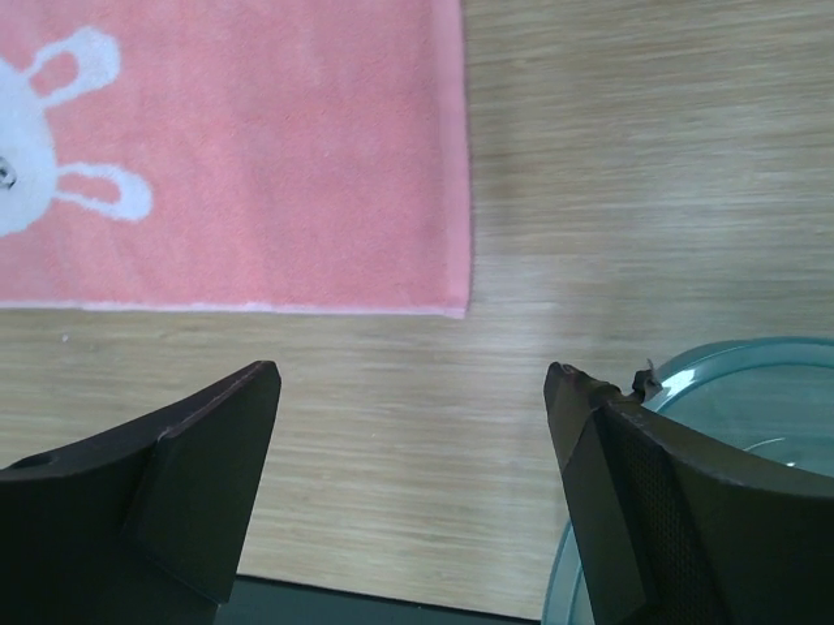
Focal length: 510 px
is the gripper right of the towel seen at <210, 155> Yes.
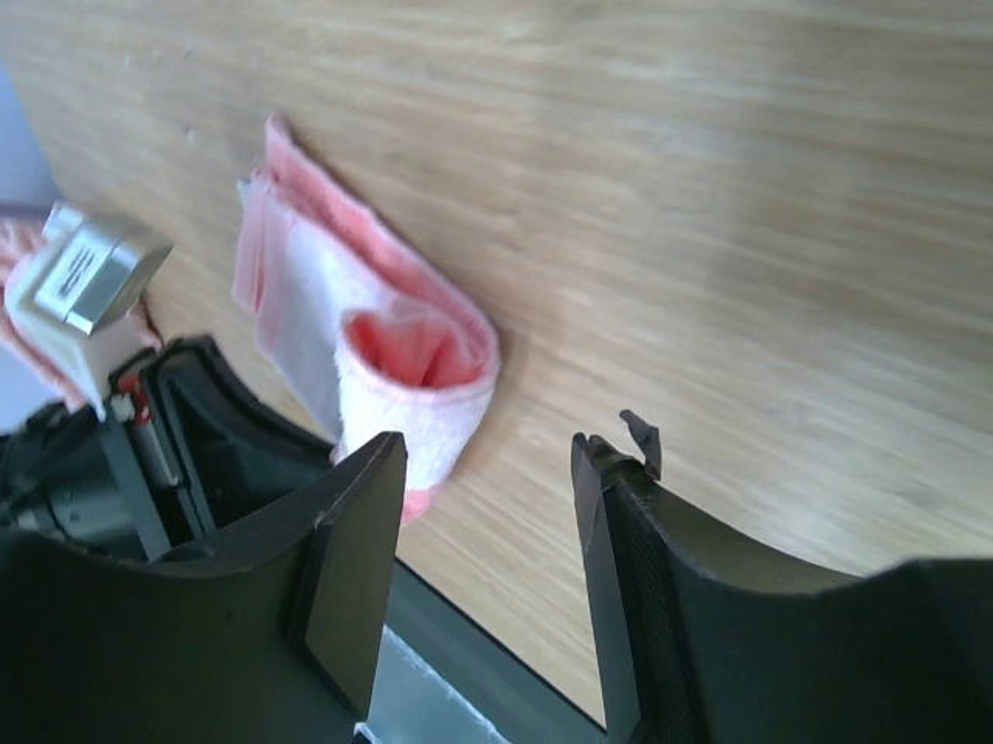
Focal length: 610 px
is the gripper right of the towel seen at <377, 341> Yes.
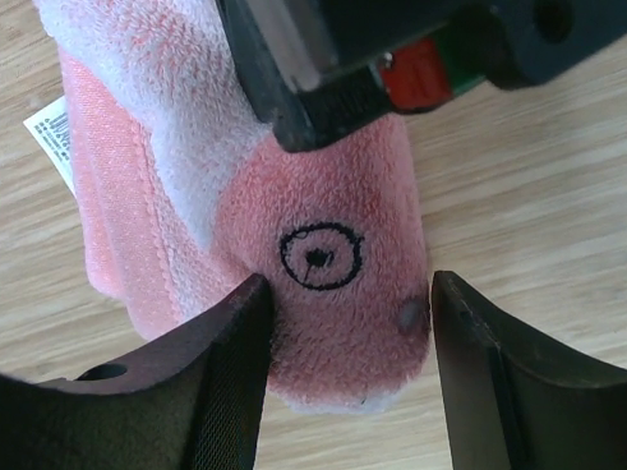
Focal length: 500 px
is the gripper right of the towel seen at <194, 203> Yes.
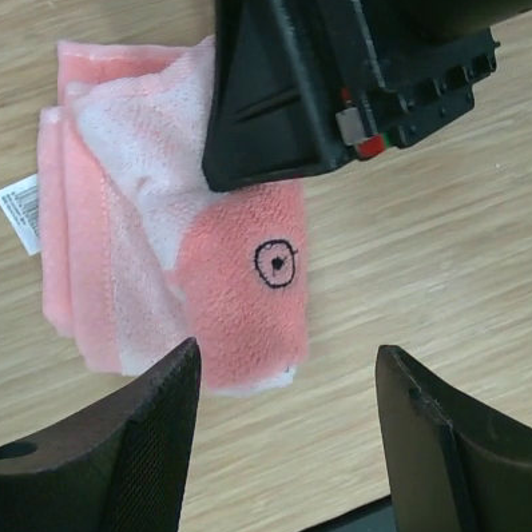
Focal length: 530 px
is the gripper right of the towel seen at <162, 243> Yes.
